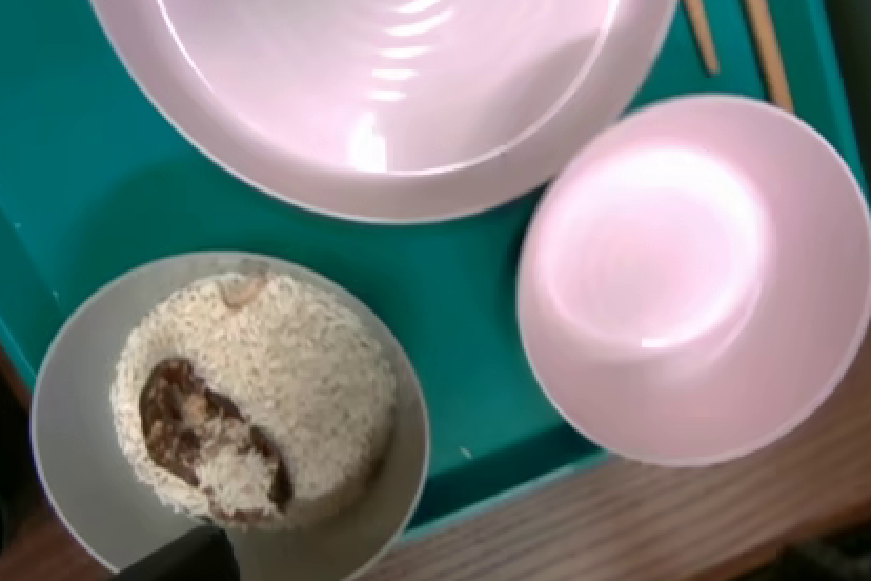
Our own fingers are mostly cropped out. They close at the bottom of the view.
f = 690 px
The pink bowl at pixel (697, 283) closer than 500 millimeters to the fingertips? Yes or no? -> Yes
Looking at this photo, what's the depth of the chopstick at pixel (762, 24) (mm)? -> The depth is 244 millimeters.
Horizontal alignment with the chopstick at pixel (762, 24) requires moving which way, left or right? -> The chopstick at pixel (762, 24)? right.
Using the camera on my hand, how far up or down is the chopstick at pixel (762, 24) from where I point (mm)? -> Offset is 62 millimeters up.
